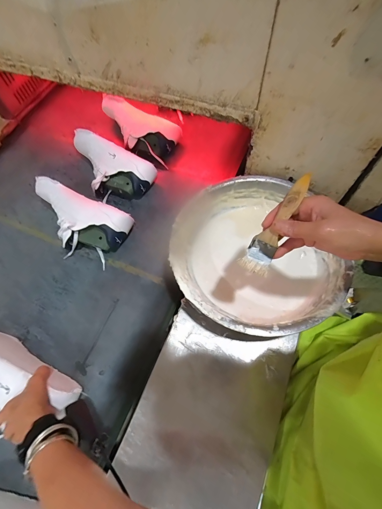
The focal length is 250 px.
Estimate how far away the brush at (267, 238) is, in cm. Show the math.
Edges: (306, 174), (256, 273)
Physical span parallel to the image plane ≈ 14.6 cm
Span in the image = √((306 - 256)² + (273 - 174)²) = 111 px
Distance = focal length × physical span / span in the image = 250 × 14.6 / 111 = 32.9 cm
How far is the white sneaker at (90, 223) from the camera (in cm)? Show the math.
Edges: (34, 185), (131, 229)
Physical span parallel to the image plane ≈ 26.3 cm
Span in the image = √((131 - 34)² + (229 - 185)²) = 107 px
Distance = focal length × physical span / span in the image = 250 × 26.3 / 107 = 61.4 cm
